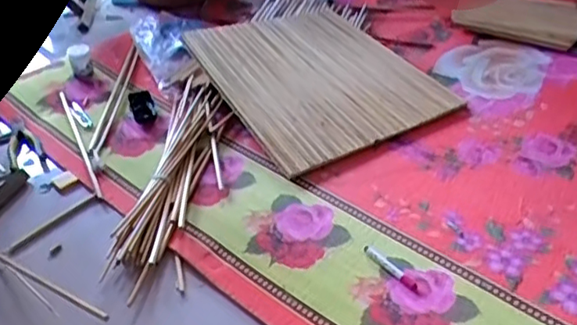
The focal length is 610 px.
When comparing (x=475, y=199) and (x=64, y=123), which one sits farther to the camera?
(x=64, y=123)

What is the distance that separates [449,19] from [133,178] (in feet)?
2.627

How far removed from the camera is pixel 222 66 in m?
1.289

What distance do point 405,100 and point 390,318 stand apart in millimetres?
506

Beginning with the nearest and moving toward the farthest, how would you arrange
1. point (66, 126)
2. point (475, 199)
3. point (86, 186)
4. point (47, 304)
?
point (47, 304)
point (475, 199)
point (86, 186)
point (66, 126)

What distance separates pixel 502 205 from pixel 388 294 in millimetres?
271

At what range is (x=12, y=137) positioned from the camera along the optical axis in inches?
49.52

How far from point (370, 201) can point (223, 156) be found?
309 mm

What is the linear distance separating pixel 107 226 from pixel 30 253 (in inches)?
5.11

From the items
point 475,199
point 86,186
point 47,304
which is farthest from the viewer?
point 86,186

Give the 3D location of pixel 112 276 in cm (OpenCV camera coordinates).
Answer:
(-27.3, 17.6, 95.0)

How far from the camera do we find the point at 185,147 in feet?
3.837

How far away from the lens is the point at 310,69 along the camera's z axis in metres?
1.295

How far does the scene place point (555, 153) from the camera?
1096mm

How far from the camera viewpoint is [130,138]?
125.5cm

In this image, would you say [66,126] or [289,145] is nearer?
[289,145]

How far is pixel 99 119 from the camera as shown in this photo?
1.295m

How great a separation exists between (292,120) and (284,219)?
0.242 metres

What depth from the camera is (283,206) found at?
104.3 centimetres

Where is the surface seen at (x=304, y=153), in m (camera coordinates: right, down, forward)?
(0.030, -0.017, 1.131)

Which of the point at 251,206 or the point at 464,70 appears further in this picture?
the point at 464,70

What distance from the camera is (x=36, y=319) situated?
2.966ft

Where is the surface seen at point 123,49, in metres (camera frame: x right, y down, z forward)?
(-0.394, -0.271, 1.472)
